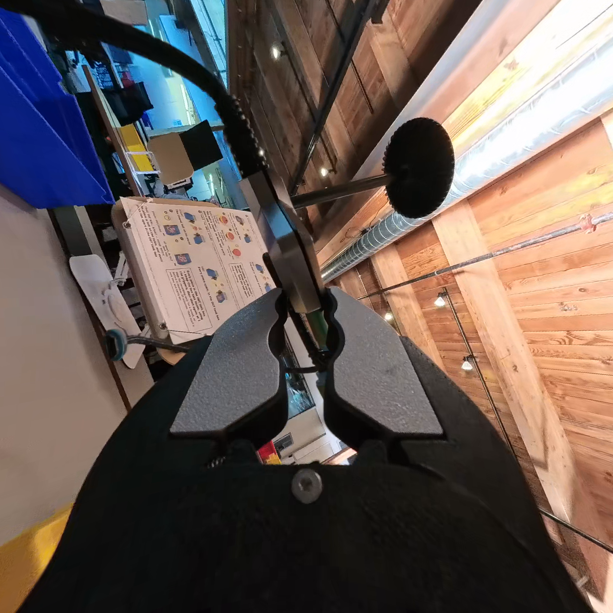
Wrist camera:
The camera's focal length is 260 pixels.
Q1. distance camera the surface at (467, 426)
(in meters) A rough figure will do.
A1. Maybe 0.06 meters.

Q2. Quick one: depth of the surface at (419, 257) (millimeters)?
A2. Its depth is about 3431 millimeters.

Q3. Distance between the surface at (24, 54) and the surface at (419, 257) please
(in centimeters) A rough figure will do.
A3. roughly 362 centimeters

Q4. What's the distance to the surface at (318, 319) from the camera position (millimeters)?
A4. Depth: 126 millimeters.

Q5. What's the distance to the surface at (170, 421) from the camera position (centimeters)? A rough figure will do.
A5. 7 centimeters.

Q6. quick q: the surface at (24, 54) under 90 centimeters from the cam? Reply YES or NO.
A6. YES

